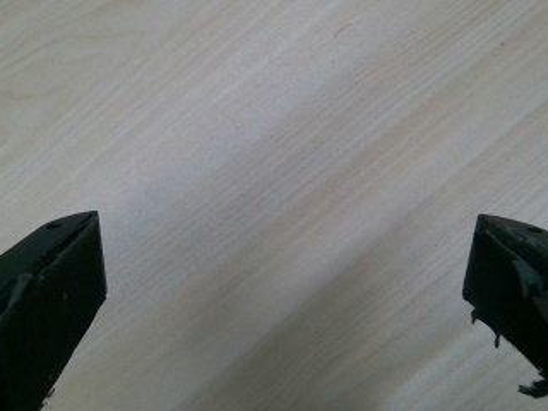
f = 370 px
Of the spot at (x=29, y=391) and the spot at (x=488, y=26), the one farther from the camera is the spot at (x=488, y=26).
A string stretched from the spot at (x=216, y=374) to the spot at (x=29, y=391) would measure 8 cm.
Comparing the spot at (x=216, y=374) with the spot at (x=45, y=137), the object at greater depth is the spot at (x=45, y=137).
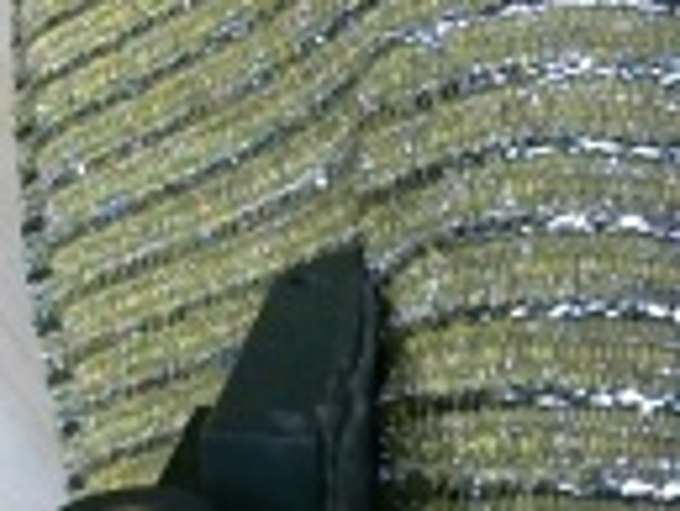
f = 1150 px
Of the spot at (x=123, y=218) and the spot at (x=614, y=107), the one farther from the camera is the spot at (x=123, y=218).
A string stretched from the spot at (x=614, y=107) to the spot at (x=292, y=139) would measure 3 cm.
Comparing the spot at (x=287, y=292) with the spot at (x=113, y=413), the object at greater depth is the spot at (x=113, y=413).
